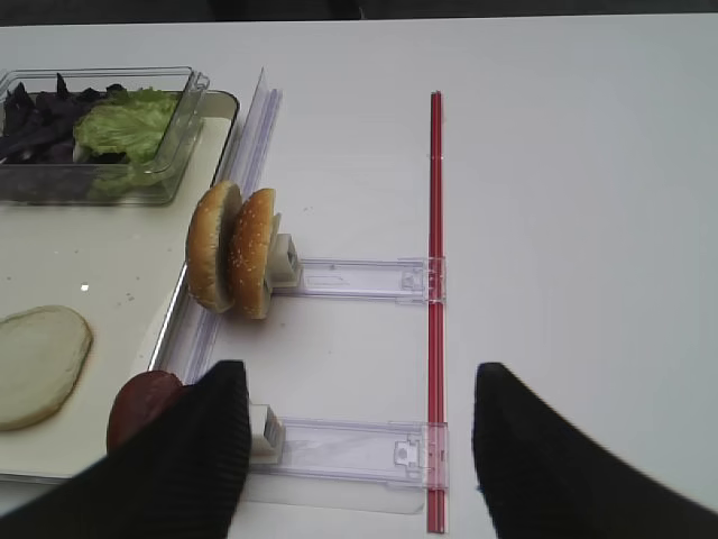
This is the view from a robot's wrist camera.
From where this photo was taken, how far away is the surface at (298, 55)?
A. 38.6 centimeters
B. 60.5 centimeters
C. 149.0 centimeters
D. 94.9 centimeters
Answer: B. 60.5 centimeters
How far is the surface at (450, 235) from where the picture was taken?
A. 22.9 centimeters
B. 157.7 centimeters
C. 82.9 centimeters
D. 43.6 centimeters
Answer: D. 43.6 centimeters
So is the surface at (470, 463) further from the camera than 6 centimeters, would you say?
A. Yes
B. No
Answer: A. Yes
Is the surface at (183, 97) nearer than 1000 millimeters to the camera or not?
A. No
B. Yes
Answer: B. Yes
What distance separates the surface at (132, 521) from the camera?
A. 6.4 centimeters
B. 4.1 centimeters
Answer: A. 6.4 centimeters
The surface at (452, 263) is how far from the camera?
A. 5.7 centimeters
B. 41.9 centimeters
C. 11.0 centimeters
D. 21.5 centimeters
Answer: B. 41.9 centimeters
